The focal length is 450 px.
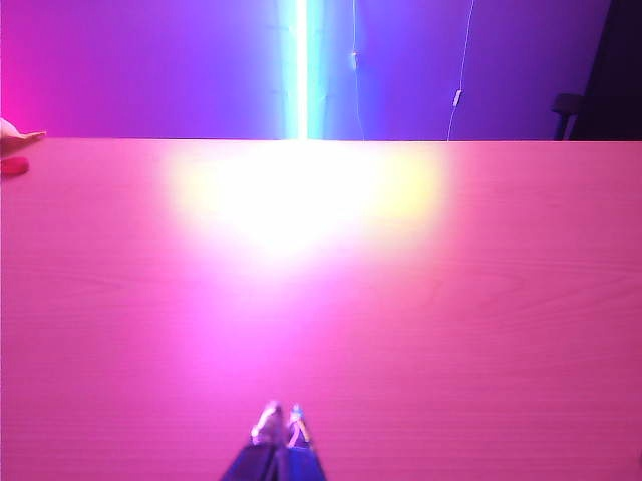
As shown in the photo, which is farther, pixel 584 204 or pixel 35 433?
pixel 584 204

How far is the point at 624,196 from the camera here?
539 millimetres

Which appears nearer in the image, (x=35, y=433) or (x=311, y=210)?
(x=35, y=433)

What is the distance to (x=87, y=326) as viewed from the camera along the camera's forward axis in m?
0.336

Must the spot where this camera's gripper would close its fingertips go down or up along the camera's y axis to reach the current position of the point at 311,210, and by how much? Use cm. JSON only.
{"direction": "up", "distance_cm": 7.2}

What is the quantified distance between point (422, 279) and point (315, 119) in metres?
1.572

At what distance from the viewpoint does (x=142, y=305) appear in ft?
1.173

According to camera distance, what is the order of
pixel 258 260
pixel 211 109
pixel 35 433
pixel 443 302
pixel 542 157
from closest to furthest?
pixel 35 433 → pixel 443 302 → pixel 258 260 → pixel 542 157 → pixel 211 109

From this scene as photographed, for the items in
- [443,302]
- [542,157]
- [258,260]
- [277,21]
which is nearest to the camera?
[443,302]

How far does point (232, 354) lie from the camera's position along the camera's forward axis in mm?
311

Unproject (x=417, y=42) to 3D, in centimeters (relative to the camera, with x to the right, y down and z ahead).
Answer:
(33.2, -75.2, 172.4)

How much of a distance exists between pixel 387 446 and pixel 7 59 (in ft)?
6.875

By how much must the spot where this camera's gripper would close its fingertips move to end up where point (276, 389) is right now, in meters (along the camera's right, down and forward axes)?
(-0.024, 0.055, 0.192)

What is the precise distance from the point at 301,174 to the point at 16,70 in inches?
68.51

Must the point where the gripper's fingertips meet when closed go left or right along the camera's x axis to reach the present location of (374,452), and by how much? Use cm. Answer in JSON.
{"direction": "right", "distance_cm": 3.4}

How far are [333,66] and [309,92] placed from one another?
5.33 inches

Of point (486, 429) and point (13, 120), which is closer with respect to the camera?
point (486, 429)

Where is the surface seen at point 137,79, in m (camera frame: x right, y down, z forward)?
(-0.742, -0.628, 1.771)

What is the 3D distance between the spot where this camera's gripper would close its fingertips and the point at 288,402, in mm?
193

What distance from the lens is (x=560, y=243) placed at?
0.444 meters

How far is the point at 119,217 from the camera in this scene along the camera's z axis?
0.481m

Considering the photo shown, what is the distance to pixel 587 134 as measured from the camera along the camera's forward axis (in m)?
1.635

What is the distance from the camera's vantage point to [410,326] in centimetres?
33.8

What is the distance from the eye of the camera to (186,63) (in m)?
1.745

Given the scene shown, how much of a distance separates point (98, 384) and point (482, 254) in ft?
1.077

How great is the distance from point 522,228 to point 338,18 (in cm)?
146.9

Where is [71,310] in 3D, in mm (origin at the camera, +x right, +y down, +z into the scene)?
(-197, 52, 350)
